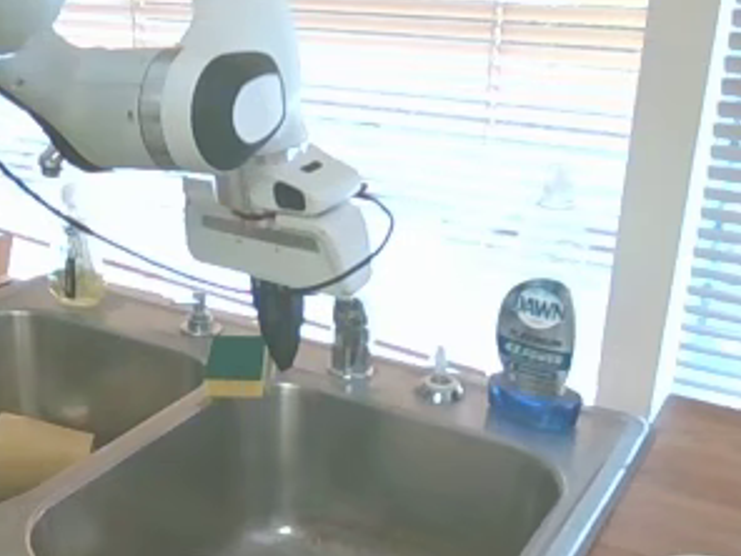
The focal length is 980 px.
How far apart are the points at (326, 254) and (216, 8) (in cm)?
20.7
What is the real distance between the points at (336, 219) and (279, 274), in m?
0.086
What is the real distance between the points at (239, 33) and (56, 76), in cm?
13.9
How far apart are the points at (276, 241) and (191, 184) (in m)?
0.119
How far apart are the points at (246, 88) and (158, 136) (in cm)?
7.2
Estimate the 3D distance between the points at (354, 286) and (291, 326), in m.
0.106
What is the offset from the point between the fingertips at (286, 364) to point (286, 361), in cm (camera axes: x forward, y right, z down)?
-1.4, -0.1, -0.2
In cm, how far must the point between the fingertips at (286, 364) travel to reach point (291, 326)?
4.8
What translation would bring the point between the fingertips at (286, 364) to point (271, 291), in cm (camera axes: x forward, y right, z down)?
-4.9, -1.6, -6.6
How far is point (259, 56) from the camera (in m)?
0.733
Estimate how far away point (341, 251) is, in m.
0.797
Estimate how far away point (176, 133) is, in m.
0.703
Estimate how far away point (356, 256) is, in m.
0.810
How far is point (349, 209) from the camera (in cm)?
80.9
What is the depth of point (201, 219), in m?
0.908
